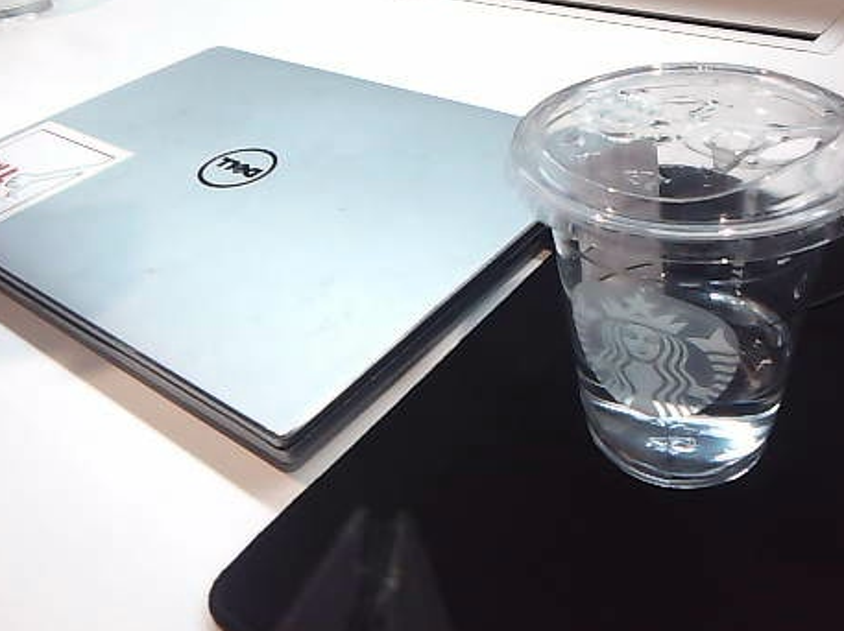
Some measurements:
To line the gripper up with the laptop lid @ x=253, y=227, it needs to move 91 mm left.
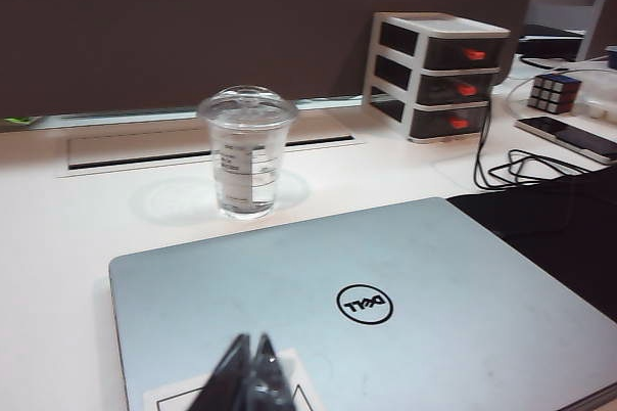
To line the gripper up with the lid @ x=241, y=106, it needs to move 48 mm left.
